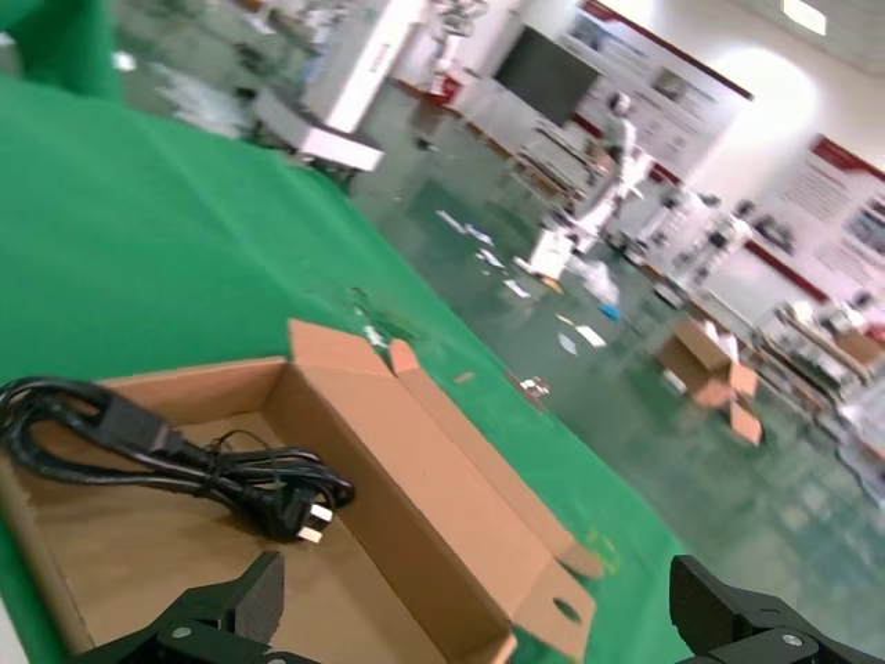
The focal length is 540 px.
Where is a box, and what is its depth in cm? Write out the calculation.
Location: (711, 376)
Opposite edges: (670, 339), (733, 393)
Apparent size = √((733 - 670)² + (393 - 339)²) = 83 px
True size ≈ 54.5 cm
Depth = focal length · true size / apparent size = 540 · 54.5 / 83 = 354.6 cm
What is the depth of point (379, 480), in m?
0.362
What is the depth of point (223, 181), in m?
0.667
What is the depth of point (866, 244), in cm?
489.7
